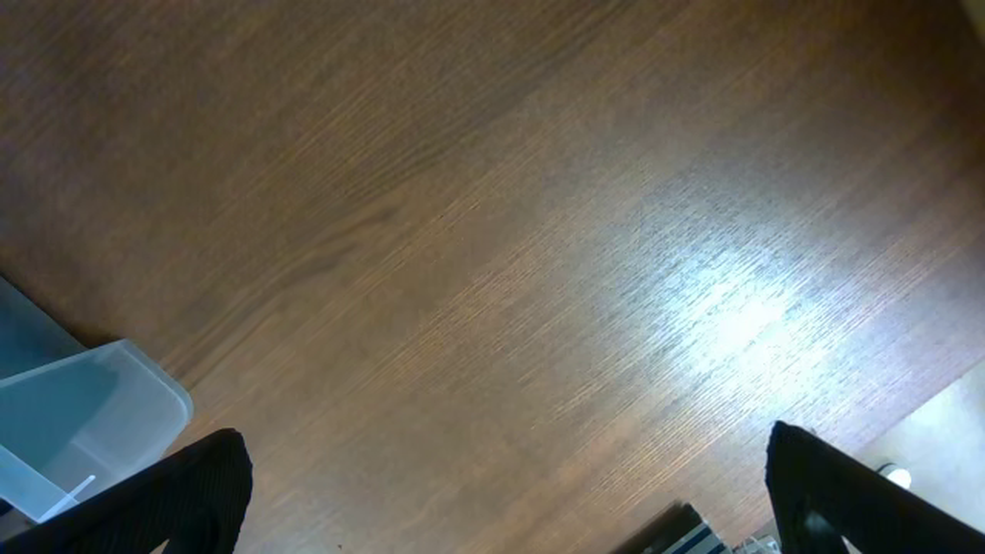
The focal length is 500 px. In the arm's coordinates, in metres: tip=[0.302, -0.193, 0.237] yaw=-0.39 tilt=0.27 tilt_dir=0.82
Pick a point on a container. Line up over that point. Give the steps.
Container: pixel (94, 408)
Going straight down, the gripper lands at: (455, 261)
Error right in the picture ≈ -0.229 m
Error up in the picture ≈ -0.089 m
Picture right, in the arm's axes = (cos(yaw), sin(yaw)) = (cos(-0.39), sin(-0.39)) = (0.925, -0.380)
Picture up, in the arm's axes = (-sin(yaw), cos(yaw)) = (0.380, 0.925)
Move = error right × picture right + error up × picture up = -0.229 × (0.925, -0.380) + (-0.089) × (0.380, 0.925) = (-0.246, 0.005) m
Target = tip + move = (0.302, -0.193) + (-0.246, 0.005) = (0.056, -0.188) m
Distance to move = √((-0.246)² + 0.005²) = 0.246 m
Lined up already (within 0.02 m)? 0.246 ≥ 0.02, so no
